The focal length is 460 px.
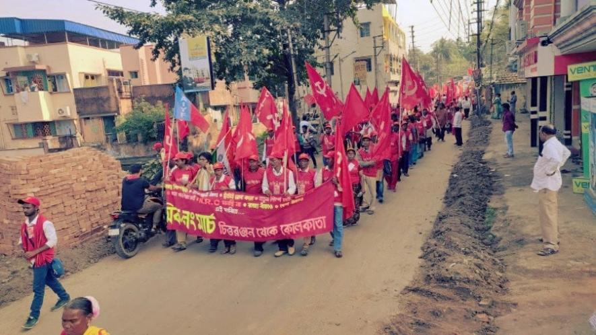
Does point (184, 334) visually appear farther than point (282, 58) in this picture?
No

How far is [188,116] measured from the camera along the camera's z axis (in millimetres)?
9898

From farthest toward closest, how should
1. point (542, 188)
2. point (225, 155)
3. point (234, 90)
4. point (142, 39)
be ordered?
1. point (234, 90)
2. point (142, 39)
3. point (225, 155)
4. point (542, 188)

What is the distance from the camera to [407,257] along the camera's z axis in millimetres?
7469

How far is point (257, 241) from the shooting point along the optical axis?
8.10m

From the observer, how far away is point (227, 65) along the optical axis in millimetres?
20016

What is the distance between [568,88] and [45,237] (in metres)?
16.1

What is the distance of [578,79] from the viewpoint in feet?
29.0

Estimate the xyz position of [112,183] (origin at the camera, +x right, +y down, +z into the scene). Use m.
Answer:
(-4.03, 0.34, 9.92)

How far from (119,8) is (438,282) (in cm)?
1772

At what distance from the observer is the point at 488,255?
7.09m

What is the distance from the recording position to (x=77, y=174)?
894 cm

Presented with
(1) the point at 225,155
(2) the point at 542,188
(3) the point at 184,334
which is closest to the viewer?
(3) the point at 184,334

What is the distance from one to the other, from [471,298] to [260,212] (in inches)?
147

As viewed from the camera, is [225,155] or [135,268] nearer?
[135,268]

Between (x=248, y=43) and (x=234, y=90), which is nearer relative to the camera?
(x=248, y=43)

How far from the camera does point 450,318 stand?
529 centimetres

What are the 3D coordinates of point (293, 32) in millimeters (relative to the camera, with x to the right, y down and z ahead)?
(-219, -6263, 21156)

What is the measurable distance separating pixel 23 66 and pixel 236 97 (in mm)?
14529

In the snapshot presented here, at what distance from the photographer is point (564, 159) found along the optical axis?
6828mm

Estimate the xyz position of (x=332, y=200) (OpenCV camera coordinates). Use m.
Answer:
(0.58, 0.55, 7.71)

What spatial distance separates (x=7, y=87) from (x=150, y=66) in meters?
10.2

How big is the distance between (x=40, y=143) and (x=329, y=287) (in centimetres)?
2791
